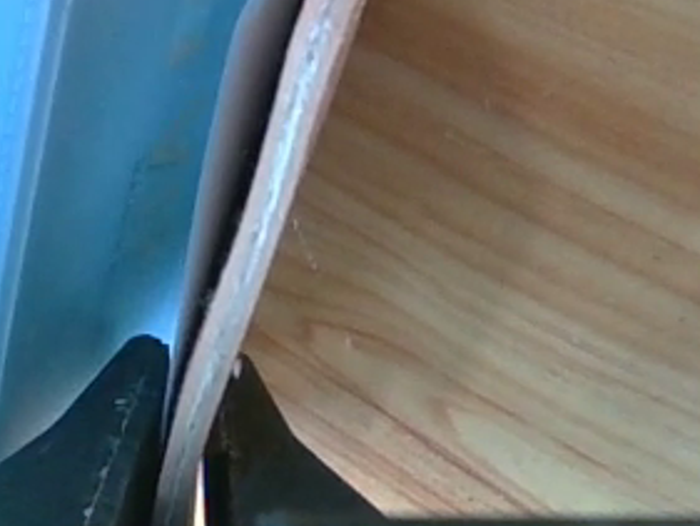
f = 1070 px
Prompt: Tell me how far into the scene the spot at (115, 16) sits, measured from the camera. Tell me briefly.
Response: 10.3 centimeters from the camera.

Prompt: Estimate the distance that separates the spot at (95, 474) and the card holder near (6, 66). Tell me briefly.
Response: Around 4.1 centimeters, point to point.

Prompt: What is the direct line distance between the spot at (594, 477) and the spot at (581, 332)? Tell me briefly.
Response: Approximately 2.1 centimeters.

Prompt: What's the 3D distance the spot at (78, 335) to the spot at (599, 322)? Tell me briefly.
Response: Straight line: 6.4 centimeters.

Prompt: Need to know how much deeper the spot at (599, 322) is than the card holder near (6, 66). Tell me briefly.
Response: by 3.6 centimeters

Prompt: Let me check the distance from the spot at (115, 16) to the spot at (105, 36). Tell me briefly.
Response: Just about 0.2 centimeters.

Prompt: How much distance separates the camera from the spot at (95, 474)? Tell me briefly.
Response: Maybe 9.4 centimeters.

